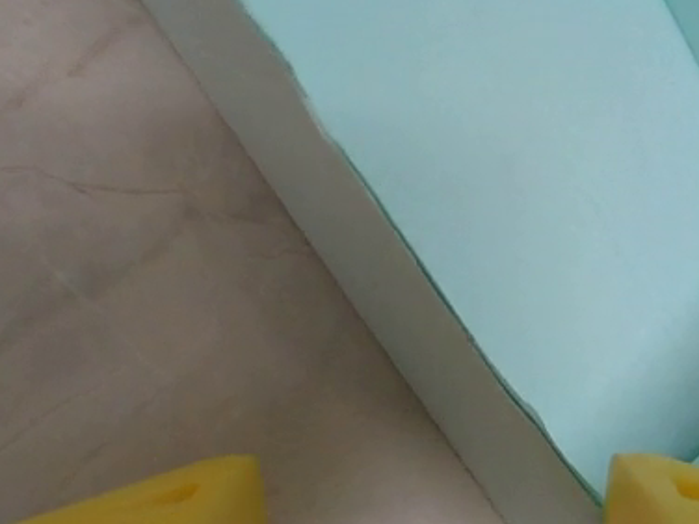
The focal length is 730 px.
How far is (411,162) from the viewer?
0.127m

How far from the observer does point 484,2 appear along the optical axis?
0.442 feet

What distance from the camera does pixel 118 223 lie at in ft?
0.354

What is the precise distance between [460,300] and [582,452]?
4.0 centimetres

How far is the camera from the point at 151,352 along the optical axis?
0.357 ft

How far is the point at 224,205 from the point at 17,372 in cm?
3.6

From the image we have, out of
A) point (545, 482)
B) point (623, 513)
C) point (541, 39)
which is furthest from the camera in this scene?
point (541, 39)

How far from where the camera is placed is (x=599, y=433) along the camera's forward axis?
0.462 feet

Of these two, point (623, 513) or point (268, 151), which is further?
point (268, 151)

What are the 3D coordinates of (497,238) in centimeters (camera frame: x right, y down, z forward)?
(2.8, -0.4, 13.4)

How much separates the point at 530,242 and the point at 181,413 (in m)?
0.069

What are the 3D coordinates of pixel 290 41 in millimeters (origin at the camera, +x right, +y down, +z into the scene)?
(-9, -36, 119)

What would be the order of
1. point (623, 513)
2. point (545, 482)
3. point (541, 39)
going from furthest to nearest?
1. point (541, 39)
2. point (545, 482)
3. point (623, 513)

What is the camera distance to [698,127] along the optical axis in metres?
0.156

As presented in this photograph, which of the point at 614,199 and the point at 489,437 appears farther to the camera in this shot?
the point at 614,199

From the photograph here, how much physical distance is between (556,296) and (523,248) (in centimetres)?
1.2

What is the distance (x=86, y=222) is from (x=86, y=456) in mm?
32

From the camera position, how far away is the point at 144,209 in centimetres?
10.9

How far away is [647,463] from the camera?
0.084 metres

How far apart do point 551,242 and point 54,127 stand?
88mm

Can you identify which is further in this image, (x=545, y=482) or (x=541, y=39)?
(x=541, y=39)

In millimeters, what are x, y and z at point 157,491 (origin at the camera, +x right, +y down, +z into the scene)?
(-21, 25, 84)

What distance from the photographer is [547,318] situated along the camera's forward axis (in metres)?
0.137
